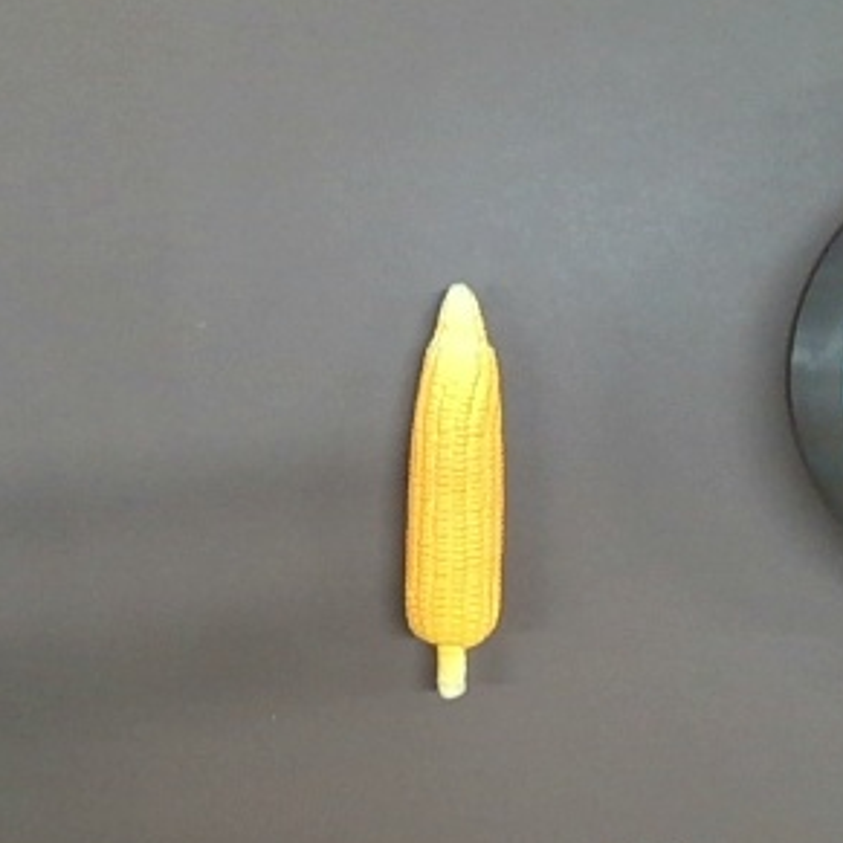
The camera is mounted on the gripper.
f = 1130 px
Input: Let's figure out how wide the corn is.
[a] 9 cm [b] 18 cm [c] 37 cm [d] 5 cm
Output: d
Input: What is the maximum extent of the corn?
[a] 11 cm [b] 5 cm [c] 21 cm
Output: c
